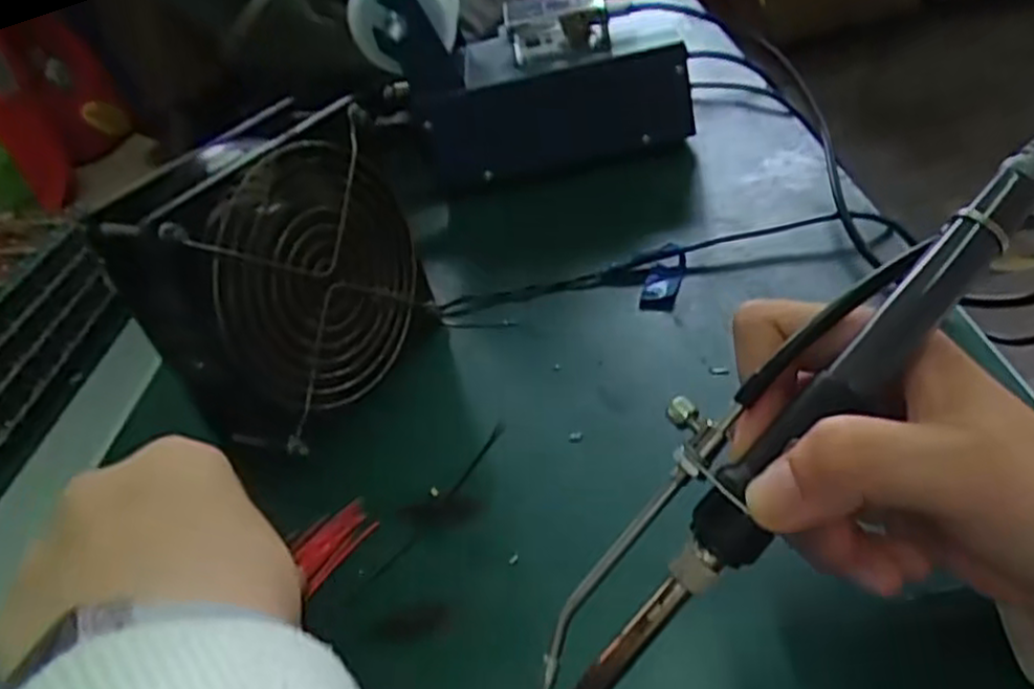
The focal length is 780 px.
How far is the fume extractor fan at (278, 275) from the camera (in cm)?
34.7
